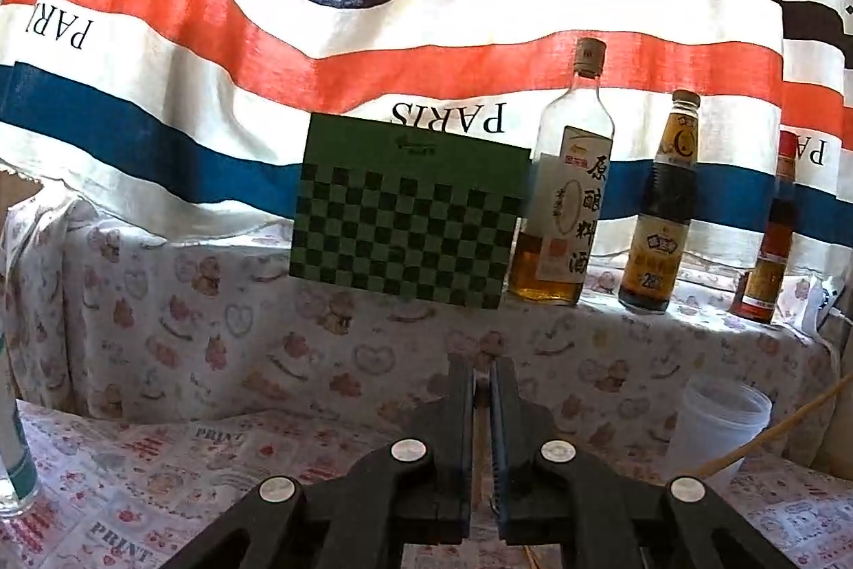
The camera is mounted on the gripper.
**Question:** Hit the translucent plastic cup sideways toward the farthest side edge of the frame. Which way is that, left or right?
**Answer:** Left.

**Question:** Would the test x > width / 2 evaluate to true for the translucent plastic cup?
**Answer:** Yes.

